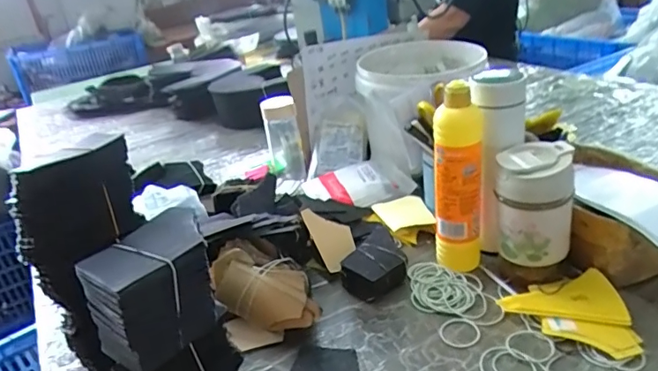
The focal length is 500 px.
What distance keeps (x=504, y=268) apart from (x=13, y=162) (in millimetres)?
1267

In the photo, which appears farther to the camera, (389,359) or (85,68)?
(85,68)

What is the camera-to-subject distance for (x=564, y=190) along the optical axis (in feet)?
1.69

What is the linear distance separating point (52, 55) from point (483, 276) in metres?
2.06

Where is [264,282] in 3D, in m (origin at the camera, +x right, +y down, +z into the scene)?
(-0.069, 0.102, 0.526)

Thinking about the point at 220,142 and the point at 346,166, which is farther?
the point at 220,142

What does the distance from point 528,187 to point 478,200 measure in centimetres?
7.4

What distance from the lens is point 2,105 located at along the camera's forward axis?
2.41 m

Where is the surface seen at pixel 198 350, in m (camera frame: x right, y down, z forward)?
(-0.116, 0.147, 0.445)

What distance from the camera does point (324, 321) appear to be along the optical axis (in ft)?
1.85

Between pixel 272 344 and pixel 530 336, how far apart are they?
0.27 metres

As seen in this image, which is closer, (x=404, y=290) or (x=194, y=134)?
(x=404, y=290)

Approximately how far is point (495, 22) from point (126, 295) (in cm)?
134.8

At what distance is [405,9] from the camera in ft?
3.23

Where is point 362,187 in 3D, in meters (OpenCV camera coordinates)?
(0.054, 0.003, 0.784)

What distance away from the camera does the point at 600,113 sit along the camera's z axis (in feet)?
3.20

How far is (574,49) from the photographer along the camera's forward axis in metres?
2.24

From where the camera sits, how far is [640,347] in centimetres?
48.0

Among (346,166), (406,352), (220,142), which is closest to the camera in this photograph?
(406,352)

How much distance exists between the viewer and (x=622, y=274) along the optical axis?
0.55 m

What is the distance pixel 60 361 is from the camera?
56.5cm

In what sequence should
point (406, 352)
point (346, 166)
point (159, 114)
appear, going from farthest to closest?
point (159, 114)
point (346, 166)
point (406, 352)

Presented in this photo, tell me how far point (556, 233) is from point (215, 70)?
3.397ft
